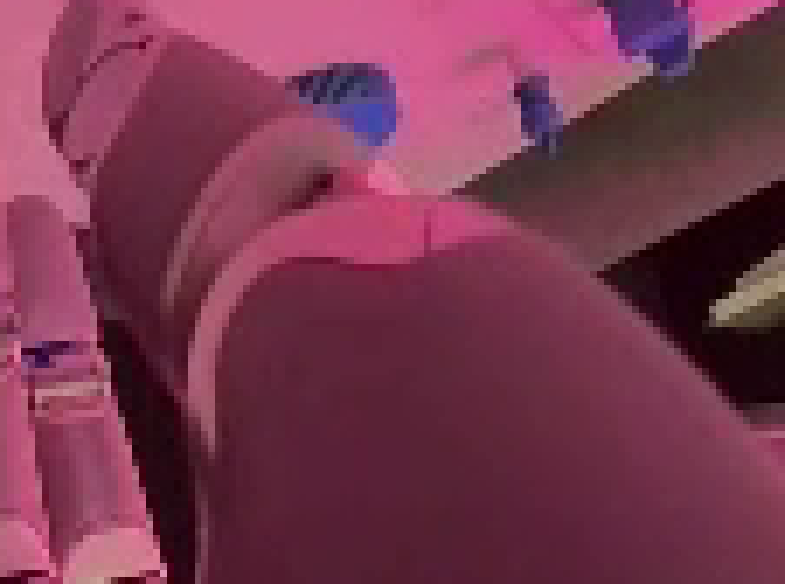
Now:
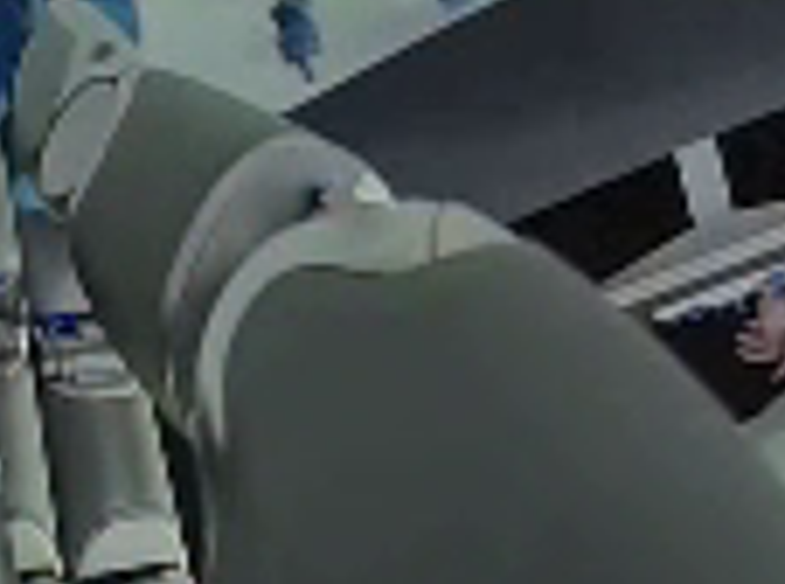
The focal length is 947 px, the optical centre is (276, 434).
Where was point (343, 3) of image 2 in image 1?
[574, 77]
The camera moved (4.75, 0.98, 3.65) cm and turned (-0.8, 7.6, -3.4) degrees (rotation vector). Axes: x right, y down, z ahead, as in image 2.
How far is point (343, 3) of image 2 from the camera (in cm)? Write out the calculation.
Match in image 1: (574, 77)
Lens distortion: too large to triangulate
Depth by eye ~ 31.5 cm
